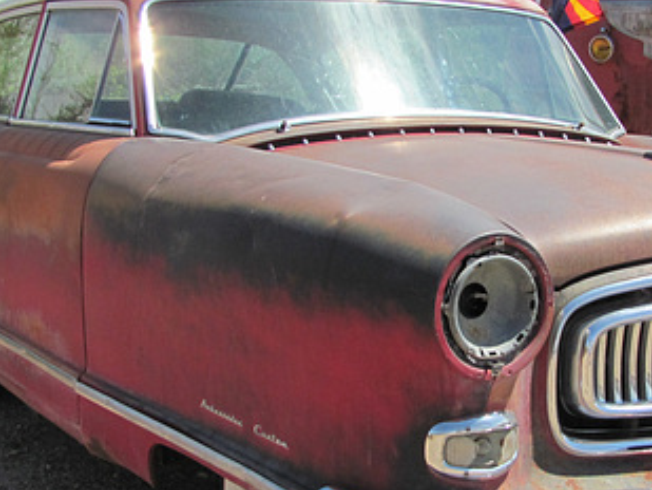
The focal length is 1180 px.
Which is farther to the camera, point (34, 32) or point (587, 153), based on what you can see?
point (34, 32)

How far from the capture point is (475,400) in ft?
7.22

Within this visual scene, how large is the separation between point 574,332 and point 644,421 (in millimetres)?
296

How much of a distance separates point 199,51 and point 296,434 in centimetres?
145

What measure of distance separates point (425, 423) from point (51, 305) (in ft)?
5.33

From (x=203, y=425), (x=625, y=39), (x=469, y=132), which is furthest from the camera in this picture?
(x=625, y=39)

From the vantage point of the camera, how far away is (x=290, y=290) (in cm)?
244

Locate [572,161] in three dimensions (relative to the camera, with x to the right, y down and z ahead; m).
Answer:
(0.64, -0.22, 3.04)

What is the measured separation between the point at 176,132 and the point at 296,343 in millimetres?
1126

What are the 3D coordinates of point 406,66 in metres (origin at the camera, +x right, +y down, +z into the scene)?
(0.24, -0.54, 3.58)

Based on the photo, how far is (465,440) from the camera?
221 centimetres

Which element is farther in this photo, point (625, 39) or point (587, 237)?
point (625, 39)

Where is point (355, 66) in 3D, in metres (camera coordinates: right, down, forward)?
(0.09, -0.53, 3.51)

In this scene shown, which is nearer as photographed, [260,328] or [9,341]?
[260,328]

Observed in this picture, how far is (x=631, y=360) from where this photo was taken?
2.39 meters

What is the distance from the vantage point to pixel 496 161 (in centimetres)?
304

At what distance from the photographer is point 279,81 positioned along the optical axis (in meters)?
3.46

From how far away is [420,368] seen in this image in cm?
219

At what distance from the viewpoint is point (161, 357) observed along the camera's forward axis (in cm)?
291

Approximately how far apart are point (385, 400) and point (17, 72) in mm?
2639

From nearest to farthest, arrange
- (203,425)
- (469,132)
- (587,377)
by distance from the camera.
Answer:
(587,377) < (203,425) < (469,132)

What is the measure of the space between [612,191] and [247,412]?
3.15 feet

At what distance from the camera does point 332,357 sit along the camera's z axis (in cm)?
234
